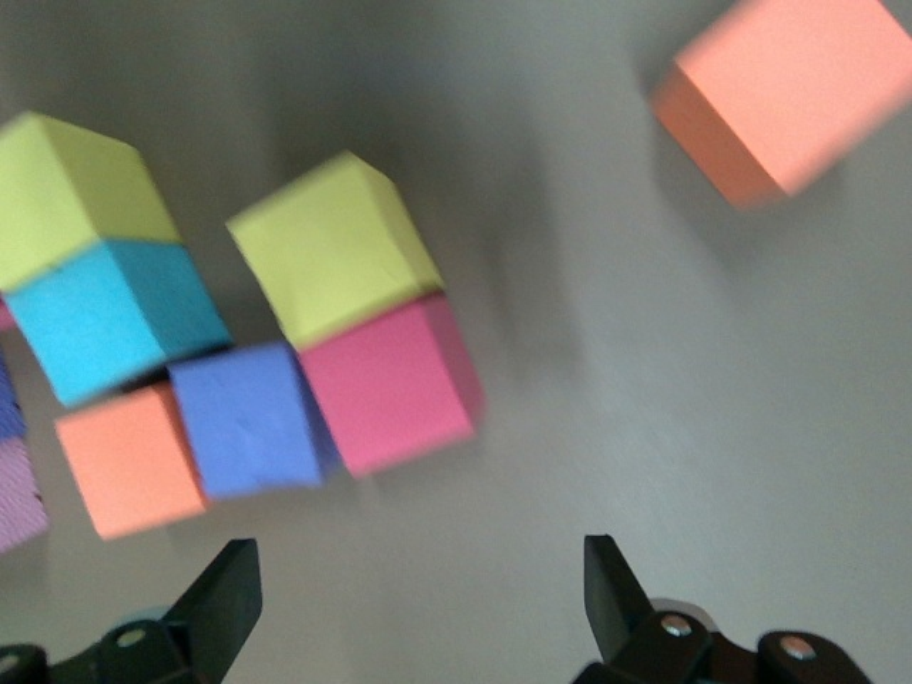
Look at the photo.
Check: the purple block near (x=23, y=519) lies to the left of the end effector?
yes
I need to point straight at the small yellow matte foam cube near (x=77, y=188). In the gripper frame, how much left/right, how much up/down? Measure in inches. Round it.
To center the small yellow matte foam cube near (x=77, y=188) on the tool axis, the gripper moves 6 in left and 5 in up.
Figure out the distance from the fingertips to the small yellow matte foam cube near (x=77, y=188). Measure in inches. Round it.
Around 9 in to the small yellow matte foam cube near (x=77, y=188).
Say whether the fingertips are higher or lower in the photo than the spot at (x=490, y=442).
The fingertips are lower in the photo.
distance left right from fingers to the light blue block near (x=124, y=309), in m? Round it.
Looks like 0.14 m left.
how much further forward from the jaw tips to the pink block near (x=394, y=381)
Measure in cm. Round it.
7 cm in the pointing direction.
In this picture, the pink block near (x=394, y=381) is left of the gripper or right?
For the pink block near (x=394, y=381), it's left.
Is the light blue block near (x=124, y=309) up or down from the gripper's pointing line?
For pointing at the light blue block near (x=124, y=309), the required vertical shift in gripper coordinates is up.
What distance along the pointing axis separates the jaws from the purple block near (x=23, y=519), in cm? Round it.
About 16 cm, forward only.
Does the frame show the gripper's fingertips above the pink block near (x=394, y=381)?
No.
